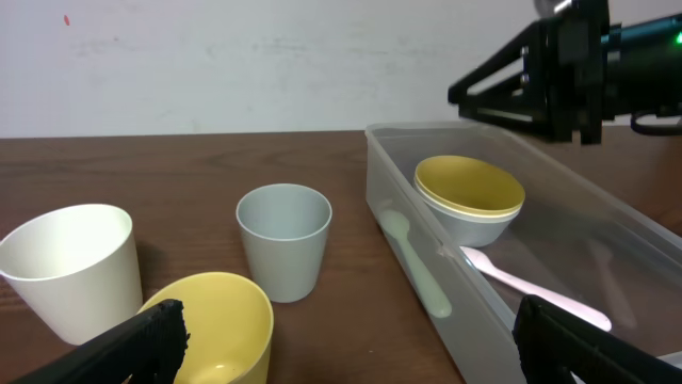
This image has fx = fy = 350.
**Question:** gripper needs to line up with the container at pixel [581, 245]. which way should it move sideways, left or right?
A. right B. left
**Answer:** A.

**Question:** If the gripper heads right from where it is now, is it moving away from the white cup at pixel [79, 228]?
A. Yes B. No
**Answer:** A.

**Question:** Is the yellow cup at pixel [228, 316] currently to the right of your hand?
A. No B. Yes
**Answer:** A.

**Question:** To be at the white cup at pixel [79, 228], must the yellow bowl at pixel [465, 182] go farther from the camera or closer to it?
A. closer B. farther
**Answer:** A.

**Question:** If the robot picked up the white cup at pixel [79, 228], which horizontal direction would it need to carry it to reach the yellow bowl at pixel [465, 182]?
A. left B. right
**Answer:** B.

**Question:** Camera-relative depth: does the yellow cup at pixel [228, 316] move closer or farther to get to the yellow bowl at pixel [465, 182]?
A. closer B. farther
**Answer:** B.

